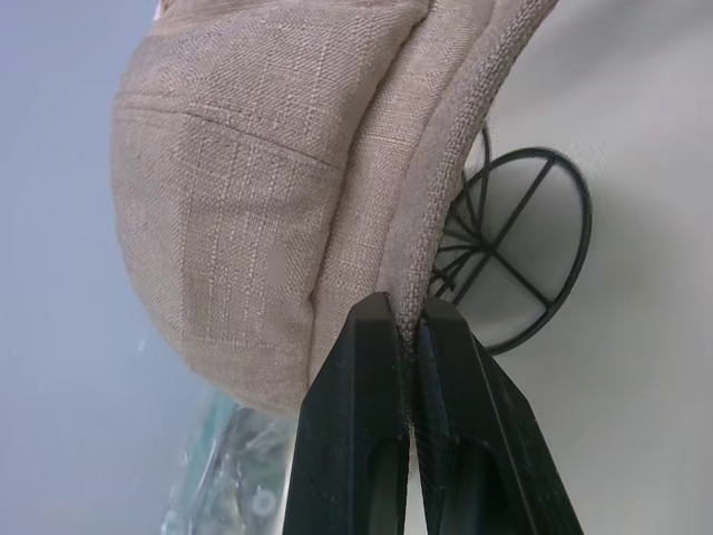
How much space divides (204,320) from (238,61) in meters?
0.07

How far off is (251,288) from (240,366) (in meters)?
0.03

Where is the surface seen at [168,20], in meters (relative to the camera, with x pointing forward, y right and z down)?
(0.143, -0.062, -0.082)

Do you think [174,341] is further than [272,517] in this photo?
No

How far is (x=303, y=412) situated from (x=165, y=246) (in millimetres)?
82

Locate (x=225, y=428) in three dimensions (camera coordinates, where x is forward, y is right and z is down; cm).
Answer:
(43.3, -13.0, 15.8)

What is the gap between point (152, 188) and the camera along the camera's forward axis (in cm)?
12.6

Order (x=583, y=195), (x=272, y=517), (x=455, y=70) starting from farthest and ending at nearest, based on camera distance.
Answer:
(x=272, y=517), (x=583, y=195), (x=455, y=70)

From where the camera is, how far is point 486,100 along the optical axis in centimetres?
8.1

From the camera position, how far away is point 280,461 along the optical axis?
399mm

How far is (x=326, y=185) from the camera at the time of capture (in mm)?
115

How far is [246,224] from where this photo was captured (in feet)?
0.38

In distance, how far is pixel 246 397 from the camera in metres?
0.14

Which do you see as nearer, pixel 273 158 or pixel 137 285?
pixel 273 158

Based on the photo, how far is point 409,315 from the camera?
0.267 ft

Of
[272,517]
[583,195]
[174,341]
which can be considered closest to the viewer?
[174,341]

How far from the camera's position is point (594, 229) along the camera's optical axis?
0.21 m

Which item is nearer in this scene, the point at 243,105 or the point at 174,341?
the point at 243,105

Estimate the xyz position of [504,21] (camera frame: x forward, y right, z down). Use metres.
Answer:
(0.082, 0.028, -0.047)

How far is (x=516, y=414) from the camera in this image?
0.07m

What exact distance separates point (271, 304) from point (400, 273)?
0.159ft

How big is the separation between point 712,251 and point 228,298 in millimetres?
180

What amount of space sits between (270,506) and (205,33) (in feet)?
1.28
